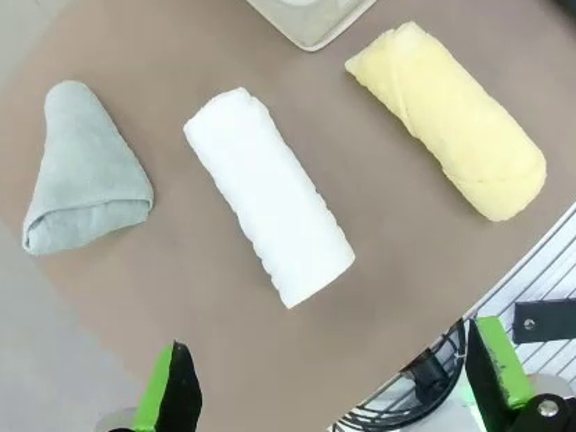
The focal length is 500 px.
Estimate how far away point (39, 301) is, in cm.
154.5
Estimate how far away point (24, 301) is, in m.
1.56
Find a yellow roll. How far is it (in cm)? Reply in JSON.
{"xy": [489, 158], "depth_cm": 44.3}
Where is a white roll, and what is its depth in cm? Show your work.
Position in the image: (288, 225)
Endpoints: (213, 99), (323, 285)
Span in pixels = √((323 − 213)² + (285 − 99)²) = 216 px
Physical span ≈ 20.6 cm
Depth = focal length × physical span / span in pixels = 500 × 20.6 / 216 = 47.7 cm
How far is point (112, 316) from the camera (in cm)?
58.3
